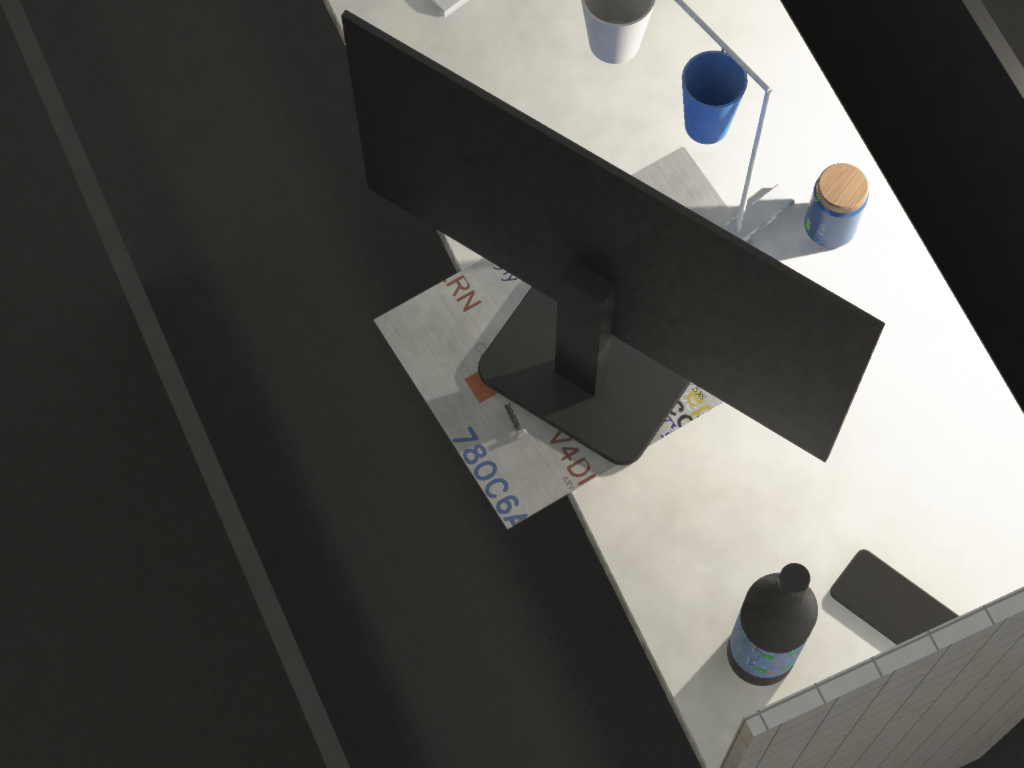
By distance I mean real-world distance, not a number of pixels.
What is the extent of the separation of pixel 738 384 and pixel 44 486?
1502 mm

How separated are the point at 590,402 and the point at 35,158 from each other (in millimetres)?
1499

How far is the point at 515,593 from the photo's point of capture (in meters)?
3.193

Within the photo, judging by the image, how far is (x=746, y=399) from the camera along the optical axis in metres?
2.161

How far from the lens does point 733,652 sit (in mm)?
2202

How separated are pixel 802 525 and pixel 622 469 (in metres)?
0.213

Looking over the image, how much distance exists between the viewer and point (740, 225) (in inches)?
94.77

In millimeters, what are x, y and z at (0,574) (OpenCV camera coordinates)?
(-805, 300, 3209)

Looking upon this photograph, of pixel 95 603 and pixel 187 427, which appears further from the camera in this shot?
pixel 95 603

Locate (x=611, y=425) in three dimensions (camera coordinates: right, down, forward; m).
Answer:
(0.114, 0.048, 2.339)

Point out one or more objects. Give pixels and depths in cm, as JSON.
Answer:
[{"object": "phone", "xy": [887, 599], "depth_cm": 226.6}, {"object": "cup", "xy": [712, 89], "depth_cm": 220.2}]

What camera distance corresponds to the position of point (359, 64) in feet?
6.657

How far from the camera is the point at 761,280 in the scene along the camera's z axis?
1.898 metres

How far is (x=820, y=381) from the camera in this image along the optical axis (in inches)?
79.14

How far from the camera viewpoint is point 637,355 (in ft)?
7.775

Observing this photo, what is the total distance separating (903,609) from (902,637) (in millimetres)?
32

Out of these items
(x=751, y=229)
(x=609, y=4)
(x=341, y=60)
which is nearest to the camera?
(x=609, y=4)

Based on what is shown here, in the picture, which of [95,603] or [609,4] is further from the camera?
[95,603]
